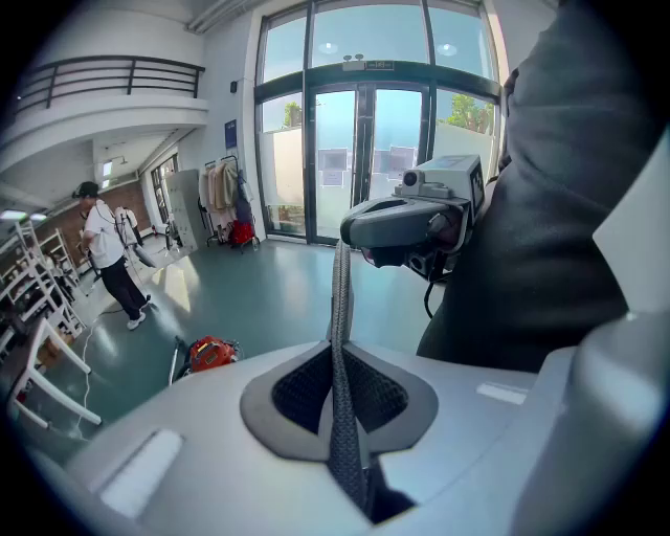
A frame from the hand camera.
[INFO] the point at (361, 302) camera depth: 154 centimetres
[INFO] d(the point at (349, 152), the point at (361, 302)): 186 centimetres
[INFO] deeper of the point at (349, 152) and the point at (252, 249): the point at (252, 249)
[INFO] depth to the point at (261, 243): 266 centimetres
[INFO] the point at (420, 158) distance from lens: 156 centimetres
